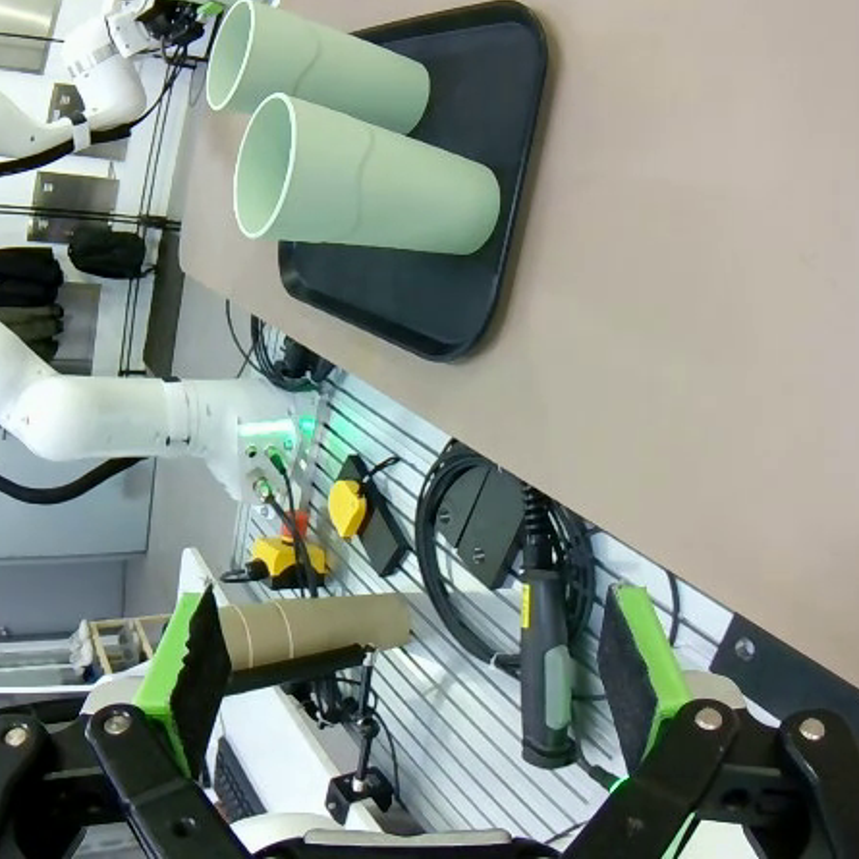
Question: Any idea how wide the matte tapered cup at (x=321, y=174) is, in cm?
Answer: 7.3 centimetres

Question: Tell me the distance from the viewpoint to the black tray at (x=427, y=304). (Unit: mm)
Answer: 523 millimetres

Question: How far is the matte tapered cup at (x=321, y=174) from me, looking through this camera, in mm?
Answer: 366 millimetres

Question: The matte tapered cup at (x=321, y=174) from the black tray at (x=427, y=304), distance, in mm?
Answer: 176 millimetres

